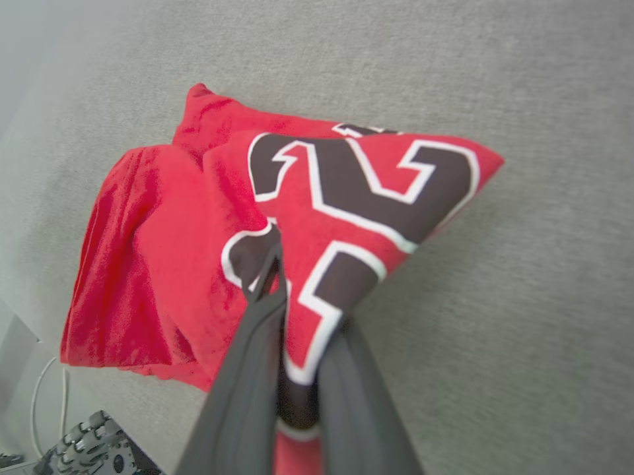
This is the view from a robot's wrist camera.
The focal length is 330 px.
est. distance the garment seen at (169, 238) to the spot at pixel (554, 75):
21 centimeters.
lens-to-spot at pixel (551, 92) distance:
15 centimeters.
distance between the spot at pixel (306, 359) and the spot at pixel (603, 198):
14 centimeters.
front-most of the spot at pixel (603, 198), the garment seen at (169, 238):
The spot at pixel (603, 198).
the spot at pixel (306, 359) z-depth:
7 centimeters.
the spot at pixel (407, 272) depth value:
16 centimeters.
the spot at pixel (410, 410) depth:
14 centimeters.
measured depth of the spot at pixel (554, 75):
15 centimeters.
